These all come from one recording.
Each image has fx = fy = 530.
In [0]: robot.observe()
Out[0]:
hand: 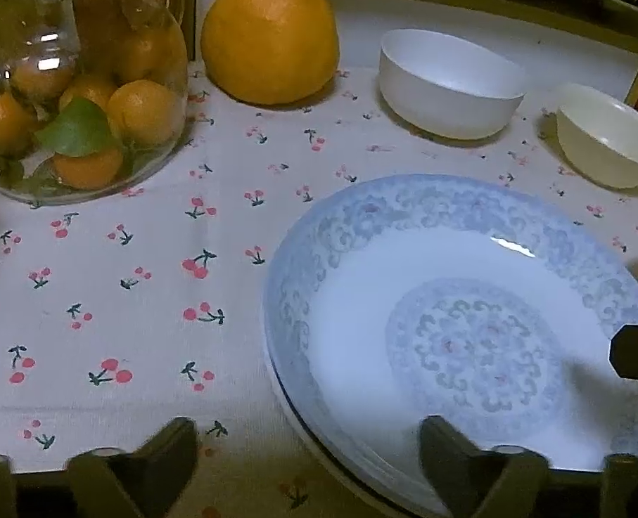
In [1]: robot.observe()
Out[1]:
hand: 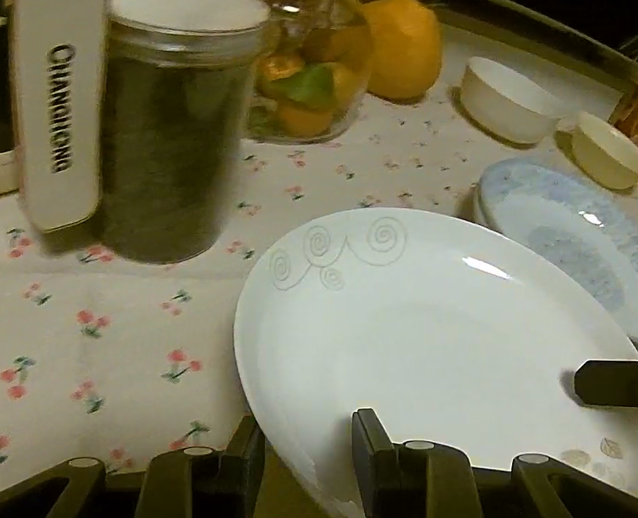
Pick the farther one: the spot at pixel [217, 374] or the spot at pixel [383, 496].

The spot at pixel [217, 374]

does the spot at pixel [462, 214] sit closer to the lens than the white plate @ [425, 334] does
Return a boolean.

False

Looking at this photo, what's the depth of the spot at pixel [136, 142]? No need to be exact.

0.19 m

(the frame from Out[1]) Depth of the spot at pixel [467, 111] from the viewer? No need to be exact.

0.47 m

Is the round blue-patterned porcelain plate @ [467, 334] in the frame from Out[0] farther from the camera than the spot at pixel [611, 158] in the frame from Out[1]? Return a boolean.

False

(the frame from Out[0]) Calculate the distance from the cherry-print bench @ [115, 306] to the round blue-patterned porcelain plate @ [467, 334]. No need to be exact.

0.15 m

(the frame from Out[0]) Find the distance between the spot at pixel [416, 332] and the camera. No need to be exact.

0.21 m

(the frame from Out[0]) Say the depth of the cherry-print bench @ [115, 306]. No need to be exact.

0.21 m

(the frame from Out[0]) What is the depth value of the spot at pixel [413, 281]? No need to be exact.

0.23 m

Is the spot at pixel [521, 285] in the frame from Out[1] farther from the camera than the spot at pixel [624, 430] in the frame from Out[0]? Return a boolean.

True

